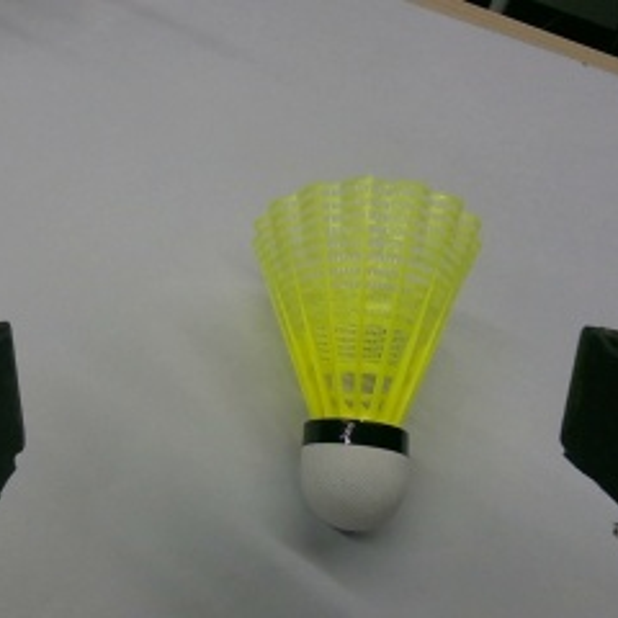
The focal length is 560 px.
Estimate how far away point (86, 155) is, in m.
0.226
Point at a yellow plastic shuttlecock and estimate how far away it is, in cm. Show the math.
Location: (366, 240)
Edges: (301, 452), (384, 181)
Apparent size = √((384 − 301)² + (452 − 181)²) = 283 px
Real size ≈ 7.0 cm
Distance from the camera = focal length × real size ÷ apparent size = 560 × 7.0 ÷ 283 = 13.9 cm
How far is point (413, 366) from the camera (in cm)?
13.9
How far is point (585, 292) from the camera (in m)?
0.208
